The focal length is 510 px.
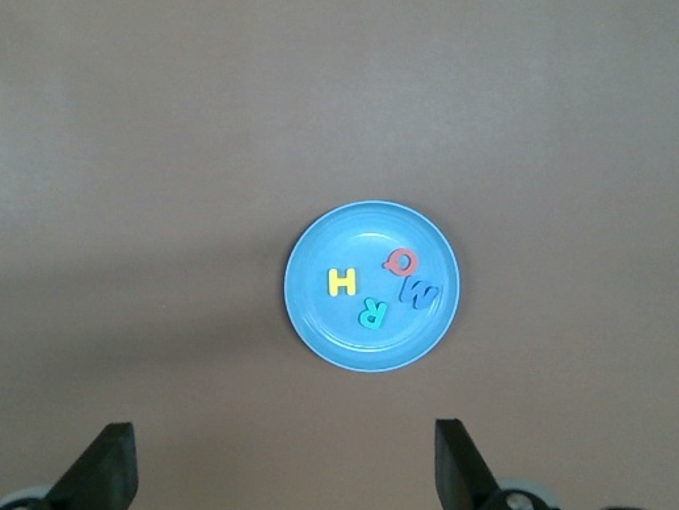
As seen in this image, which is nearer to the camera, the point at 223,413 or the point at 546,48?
the point at 546,48

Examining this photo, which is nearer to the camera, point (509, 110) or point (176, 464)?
point (509, 110)

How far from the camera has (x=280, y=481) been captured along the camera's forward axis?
0.635 meters

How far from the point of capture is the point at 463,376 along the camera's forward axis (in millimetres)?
621

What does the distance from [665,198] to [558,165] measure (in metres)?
0.131

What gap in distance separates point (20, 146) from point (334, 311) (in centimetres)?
40.8

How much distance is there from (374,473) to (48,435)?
40.6 centimetres

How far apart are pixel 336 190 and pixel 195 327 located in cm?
23.2

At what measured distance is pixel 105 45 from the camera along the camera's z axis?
1.798ft

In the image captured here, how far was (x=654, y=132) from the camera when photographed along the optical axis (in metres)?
0.582

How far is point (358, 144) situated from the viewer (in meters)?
0.574

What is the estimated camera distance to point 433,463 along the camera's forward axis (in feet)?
2.091

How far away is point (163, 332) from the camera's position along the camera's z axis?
600mm

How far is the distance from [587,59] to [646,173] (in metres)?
0.146

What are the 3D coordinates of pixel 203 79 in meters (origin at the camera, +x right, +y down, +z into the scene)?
(-0.152, -0.196, 0.557)

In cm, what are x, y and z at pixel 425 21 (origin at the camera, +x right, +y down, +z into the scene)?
(9.5, -25.7, 55.5)

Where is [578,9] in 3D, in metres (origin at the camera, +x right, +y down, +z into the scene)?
(0.262, -0.269, 0.558)

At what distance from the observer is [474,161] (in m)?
0.581

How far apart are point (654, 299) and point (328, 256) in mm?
389

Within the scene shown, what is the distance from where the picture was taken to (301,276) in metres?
0.584

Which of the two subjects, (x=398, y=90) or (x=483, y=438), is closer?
(x=398, y=90)
